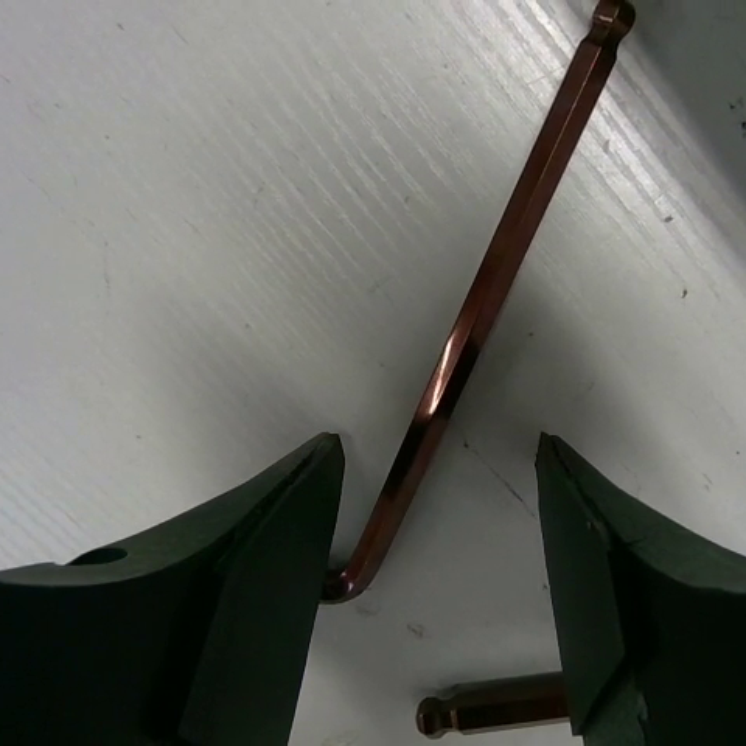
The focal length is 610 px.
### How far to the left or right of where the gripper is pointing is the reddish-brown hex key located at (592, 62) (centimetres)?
Something like 3.1 centimeters to the right.

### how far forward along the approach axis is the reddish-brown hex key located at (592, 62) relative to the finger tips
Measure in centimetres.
About 4.1 centimeters along the axis.

